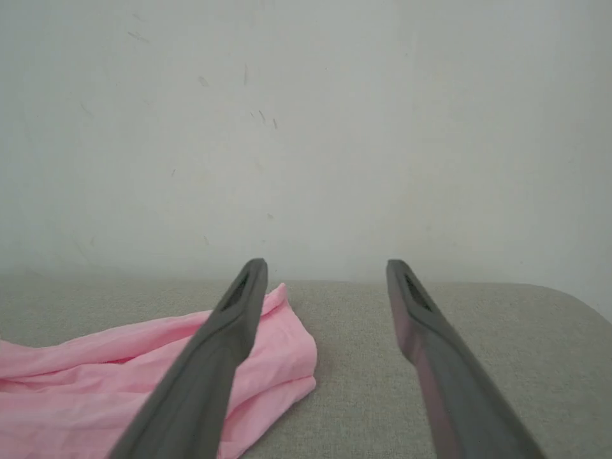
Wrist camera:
camera-to-garment located at column 82, row 389 distance:
266 mm.
measured depth of pixel column 274, row 431:
221 mm.
pixel column 414, row 224 distance to camera:
512 mm.
pixel column 61, row 294 distance from lens:
475 mm.
pixel column 414, row 224 / pixel column 291, row 175 distance:
216 mm.
range to pixel column 291, row 175:
509 mm.
lens-to-pixel column 415, row 245 distance:
523 mm.
